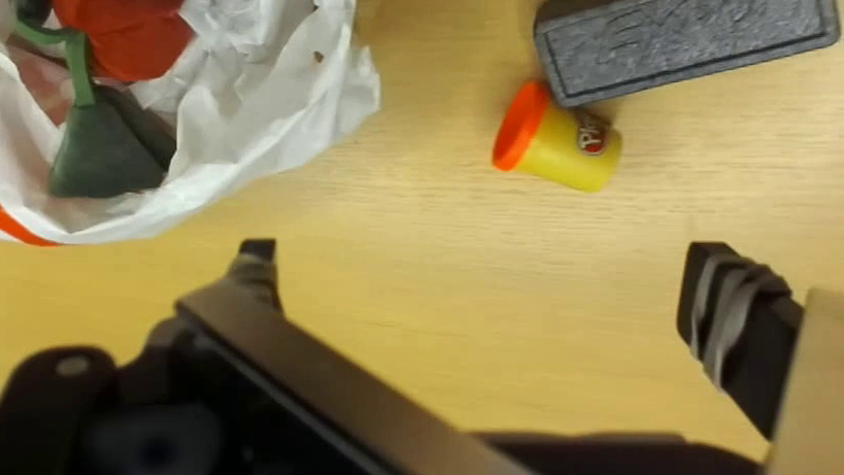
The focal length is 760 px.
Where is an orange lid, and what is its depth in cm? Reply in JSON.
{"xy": [520, 127], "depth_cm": 39.2}
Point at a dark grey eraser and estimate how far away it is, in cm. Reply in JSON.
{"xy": [691, 23], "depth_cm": 34.9}
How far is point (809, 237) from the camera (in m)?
0.425
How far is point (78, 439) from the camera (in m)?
0.093
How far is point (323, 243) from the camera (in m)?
0.557
